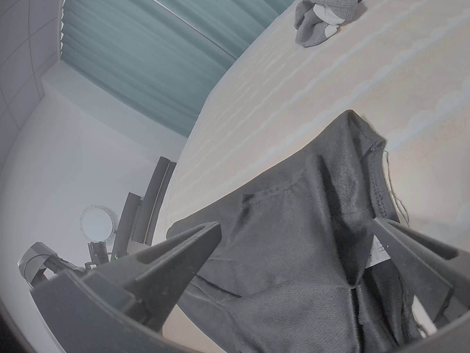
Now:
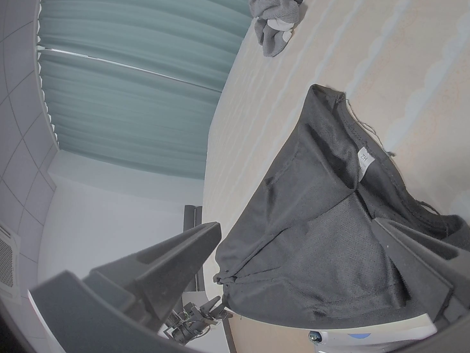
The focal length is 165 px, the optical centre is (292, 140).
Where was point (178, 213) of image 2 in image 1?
[152, 162]
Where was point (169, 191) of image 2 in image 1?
[151, 137]
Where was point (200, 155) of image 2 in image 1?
[192, 113]
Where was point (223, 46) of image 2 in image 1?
[255, 14]
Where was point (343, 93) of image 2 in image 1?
[384, 141]
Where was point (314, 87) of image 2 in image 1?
[349, 114]
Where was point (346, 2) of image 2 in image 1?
[421, 24]
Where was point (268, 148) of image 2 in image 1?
[260, 152]
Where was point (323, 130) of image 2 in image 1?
[340, 179]
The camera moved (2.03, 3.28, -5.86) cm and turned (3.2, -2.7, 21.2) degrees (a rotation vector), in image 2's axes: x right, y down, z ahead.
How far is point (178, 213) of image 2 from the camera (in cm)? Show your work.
In image 1: (152, 162)
Lens distortion: too large to triangulate
Depth by eye ≈ 196.6 cm
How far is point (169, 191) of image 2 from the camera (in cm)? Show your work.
In image 1: (151, 137)
Lens distortion: too large to triangulate
Depth by eye ≈ 204.8 cm
